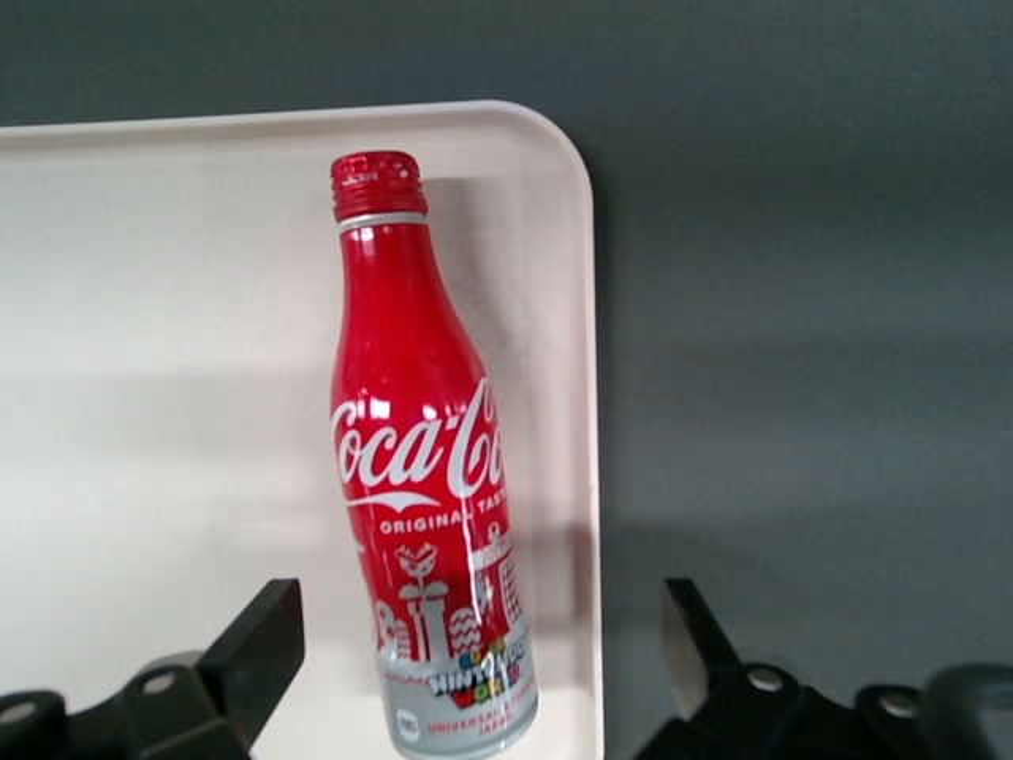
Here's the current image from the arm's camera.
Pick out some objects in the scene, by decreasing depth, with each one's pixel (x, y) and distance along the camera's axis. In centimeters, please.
1. white plastic tray: [171, 290], 22.1 cm
2. red coca-cola bottle: [417, 434], 16.6 cm

